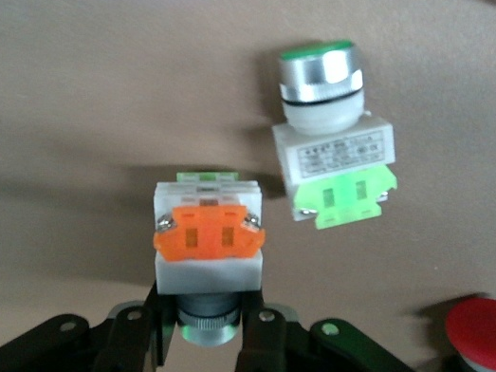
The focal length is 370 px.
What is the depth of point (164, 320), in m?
0.131
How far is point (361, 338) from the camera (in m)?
0.107
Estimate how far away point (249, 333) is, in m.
0.110
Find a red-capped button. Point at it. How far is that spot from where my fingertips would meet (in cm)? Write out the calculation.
Where the fingertips would meet: at (209, 303), depth ≈ 16.4 cm
Red-capped button: at (489, 331), depth ≈ 16.8 cm
Ahead = object depth − fingertip depth = 16.8 − 16.4 = 0.4 cm
Right of the fingertips ≈ 12.9 cm
Down from the fingertips ≈ 1.5 cm
Distance = √(ahead² + right² + down²) = √(0.4² + 12.9² + 1.5²) = 13.0 cm
